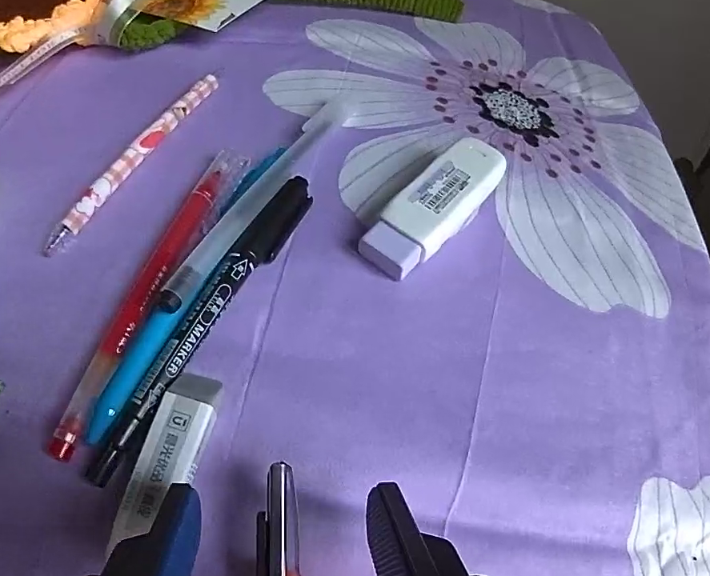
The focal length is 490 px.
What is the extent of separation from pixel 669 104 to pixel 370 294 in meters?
0.726

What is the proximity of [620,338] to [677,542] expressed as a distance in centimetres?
8.1

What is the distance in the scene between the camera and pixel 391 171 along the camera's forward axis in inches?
8.43

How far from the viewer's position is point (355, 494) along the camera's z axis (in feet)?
0.440

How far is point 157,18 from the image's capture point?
257 mm

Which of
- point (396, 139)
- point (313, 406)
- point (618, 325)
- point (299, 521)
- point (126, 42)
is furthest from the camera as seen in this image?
point (126, 42)

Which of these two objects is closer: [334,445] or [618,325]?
[334,445]

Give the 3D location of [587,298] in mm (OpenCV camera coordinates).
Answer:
(94, 1, 184)

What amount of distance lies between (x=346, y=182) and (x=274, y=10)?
18.6 centimetres

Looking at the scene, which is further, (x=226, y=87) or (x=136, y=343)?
(x=226, y=87)

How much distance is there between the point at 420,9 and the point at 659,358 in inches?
10.67

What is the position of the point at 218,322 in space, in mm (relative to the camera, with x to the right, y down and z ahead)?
(-47, 11, 164)

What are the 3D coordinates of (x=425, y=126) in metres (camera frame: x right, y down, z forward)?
(0.036, -0.081, 0.236)

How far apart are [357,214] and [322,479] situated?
0.346 feet

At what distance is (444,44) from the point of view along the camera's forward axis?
0.289m

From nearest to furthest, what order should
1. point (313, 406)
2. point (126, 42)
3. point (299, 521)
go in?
point (299, 521) → point (313, 406) → point (126, 42)

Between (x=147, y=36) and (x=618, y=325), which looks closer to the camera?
(x=618, y=325)

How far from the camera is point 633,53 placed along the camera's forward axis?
1.870 feet

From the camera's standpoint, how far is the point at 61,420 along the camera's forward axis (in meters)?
0.138

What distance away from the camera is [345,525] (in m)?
0.129

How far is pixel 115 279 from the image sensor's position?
0.172 meters

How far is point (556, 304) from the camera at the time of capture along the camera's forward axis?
0.593 feet

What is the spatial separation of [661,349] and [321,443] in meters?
0.143
